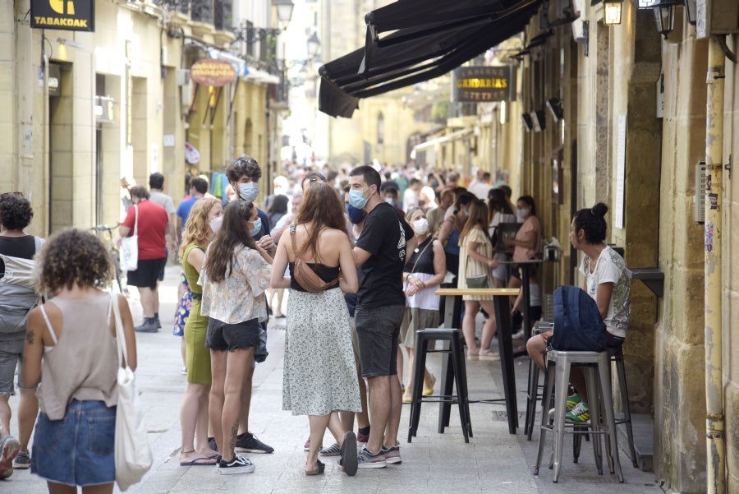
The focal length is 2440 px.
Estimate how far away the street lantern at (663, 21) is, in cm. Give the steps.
Edge pixels: (660, 4), (665, 38)
Actual span ≈ 19.3 cm
Apparent span = √((665 − 660)² + (38 − 4)²) = 34 px
Distance = focal length × actual span / apparent span = 2440 × 19.3 / 34 = 1385.1 cm
